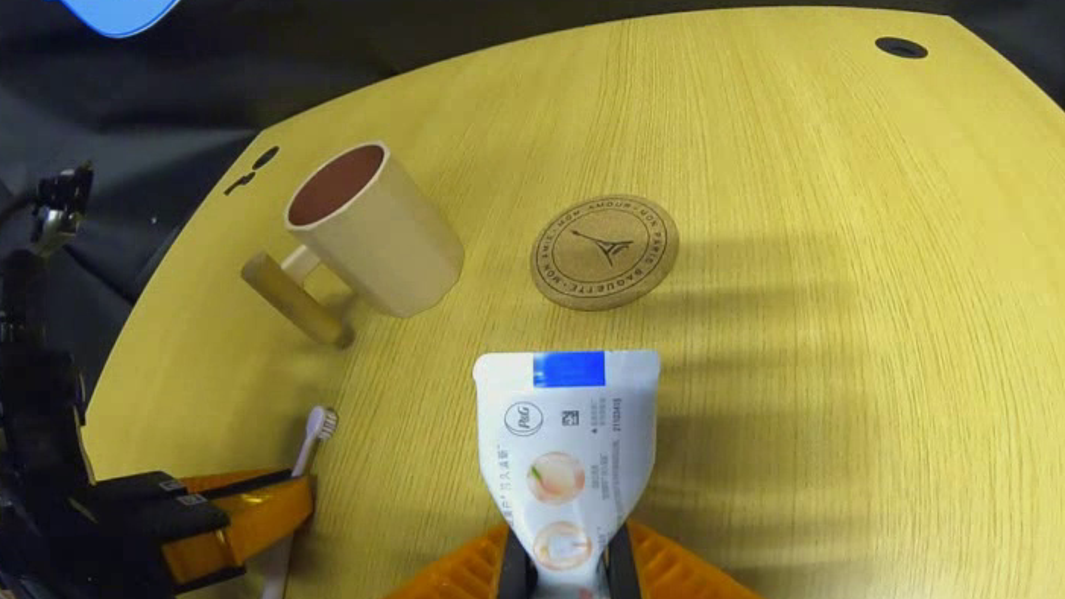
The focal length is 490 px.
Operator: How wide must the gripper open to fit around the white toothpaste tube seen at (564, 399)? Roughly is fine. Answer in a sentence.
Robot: I'd put it at 0.05 m.
